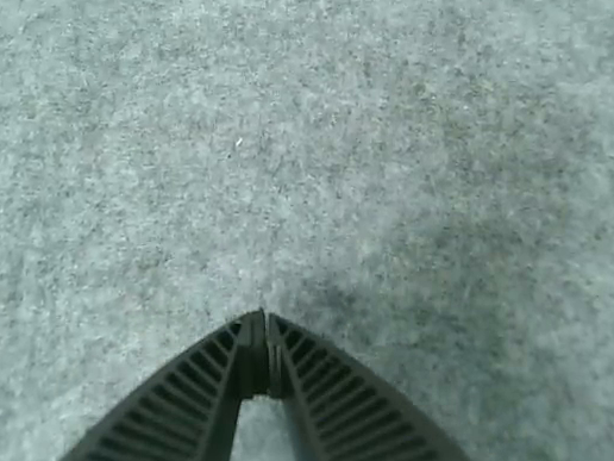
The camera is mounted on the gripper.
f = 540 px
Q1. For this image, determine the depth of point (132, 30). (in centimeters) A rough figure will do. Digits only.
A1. 20

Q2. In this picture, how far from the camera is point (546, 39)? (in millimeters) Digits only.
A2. 188

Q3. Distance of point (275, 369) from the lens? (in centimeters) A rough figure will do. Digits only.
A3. 12

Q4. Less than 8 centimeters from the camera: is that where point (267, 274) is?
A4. no

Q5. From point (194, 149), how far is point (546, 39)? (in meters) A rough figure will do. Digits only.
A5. 0.13

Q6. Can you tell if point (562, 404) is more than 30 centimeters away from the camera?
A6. no

